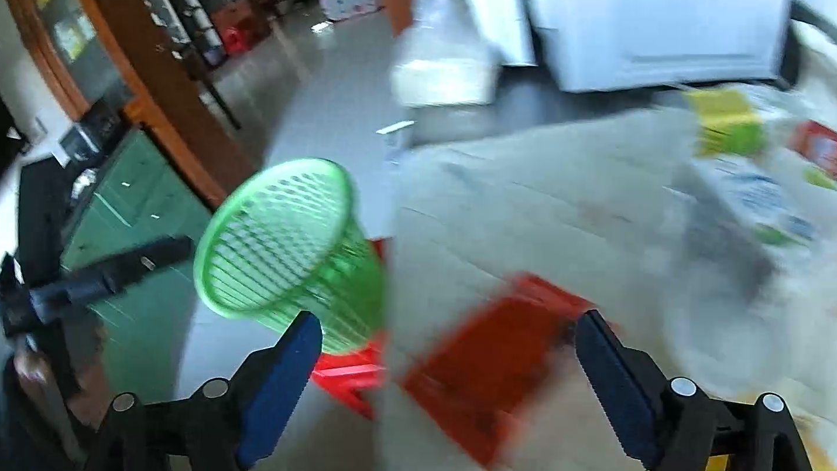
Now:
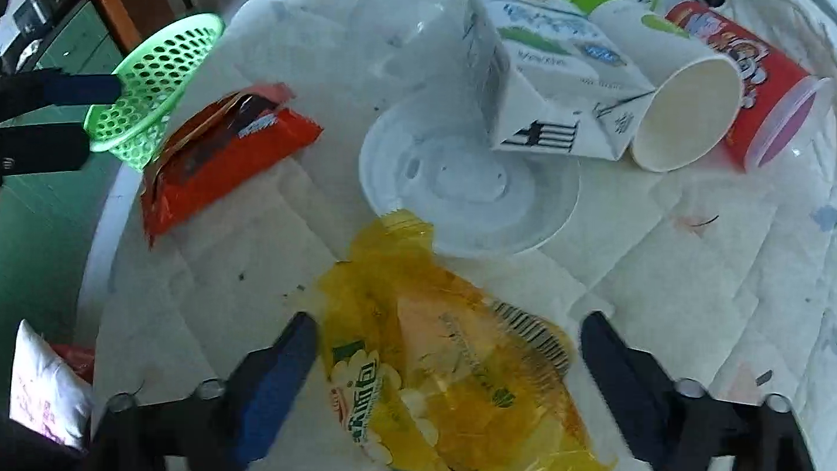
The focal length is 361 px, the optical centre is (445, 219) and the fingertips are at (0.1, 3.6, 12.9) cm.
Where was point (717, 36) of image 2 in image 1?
out of view
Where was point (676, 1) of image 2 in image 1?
[796, 124]
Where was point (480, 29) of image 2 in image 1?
[719, 217]
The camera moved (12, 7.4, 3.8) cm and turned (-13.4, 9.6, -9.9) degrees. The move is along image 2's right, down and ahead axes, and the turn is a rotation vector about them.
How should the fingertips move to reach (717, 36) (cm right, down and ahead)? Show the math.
Match in image 1: out of view, so can't triangulate
Estimated depth ~ 14.9 cm
Right of the camera ~ 16.3 cm
Down from the camera ~ -11.0 cm
From the fingertips = (right, down, depth) - fingertips = (16.3, -11.0, 14.9) - (0.1, 3.6, 12.9) = (16.2, -14.6, 2.0) cm
Would closing now pinch that exact spot? no
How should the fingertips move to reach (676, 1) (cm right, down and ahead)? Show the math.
Match in image 1: (796, 124)
Lens distortion: too large to triangulate
Estimated depth ~ 17.9 cm
Right of the camera ~ 16.2 cm
Down from the camera ~ -15.3 cm
From the fingertips = (right, down, depth) - fingertips = (16.2, -15.3, 17.9) - (0.1, 3.6, 12.9) = (16.1, -18.9, 5.0) cm
Would closing now pinch that exact spot? no
